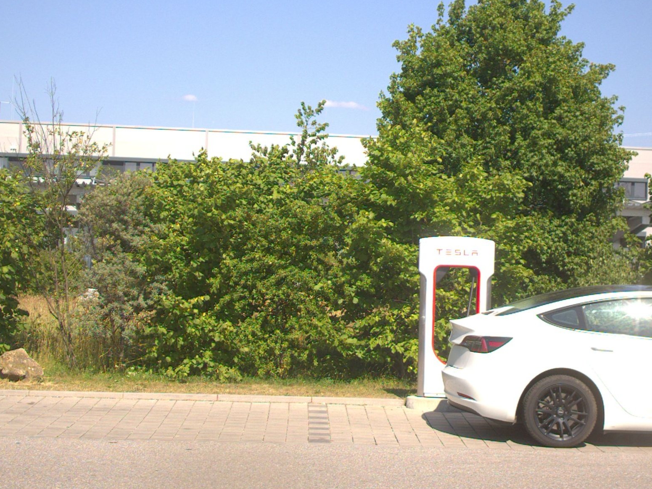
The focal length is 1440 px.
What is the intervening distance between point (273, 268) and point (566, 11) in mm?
6128

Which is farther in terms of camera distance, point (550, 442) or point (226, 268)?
point (226, 268)

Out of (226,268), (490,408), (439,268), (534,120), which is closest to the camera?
(490,408)

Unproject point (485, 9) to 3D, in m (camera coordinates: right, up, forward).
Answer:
(2.35, 3.43, 21.16)

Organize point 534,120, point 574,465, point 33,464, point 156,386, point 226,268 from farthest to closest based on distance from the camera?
1. point 534,120
2. point 226,268
3. point 156,386
4. point 574,465
5. point 33,464

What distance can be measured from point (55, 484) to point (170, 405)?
536cm

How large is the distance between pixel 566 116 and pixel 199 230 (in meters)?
5.74

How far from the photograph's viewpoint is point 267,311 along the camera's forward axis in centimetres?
1830

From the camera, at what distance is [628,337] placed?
509 inches

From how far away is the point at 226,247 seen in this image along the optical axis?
686 inches

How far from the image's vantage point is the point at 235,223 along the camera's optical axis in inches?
666

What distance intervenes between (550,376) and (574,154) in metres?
7.57

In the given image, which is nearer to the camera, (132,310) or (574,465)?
(574,465)

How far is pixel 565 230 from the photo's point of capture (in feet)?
65.4

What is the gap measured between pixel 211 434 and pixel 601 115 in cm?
898

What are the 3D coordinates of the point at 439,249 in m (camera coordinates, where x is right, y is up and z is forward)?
(1.20, -0.06, 15.27)

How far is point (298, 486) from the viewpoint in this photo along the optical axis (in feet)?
31.6

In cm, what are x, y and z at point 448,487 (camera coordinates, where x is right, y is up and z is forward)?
(85, -167, 998)

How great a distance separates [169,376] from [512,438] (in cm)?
557

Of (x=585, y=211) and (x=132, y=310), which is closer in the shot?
(x=132, y=310)

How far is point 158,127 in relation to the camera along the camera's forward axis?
78202mm

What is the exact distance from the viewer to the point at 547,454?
12139 millimetres

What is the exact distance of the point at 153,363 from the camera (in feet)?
61.2
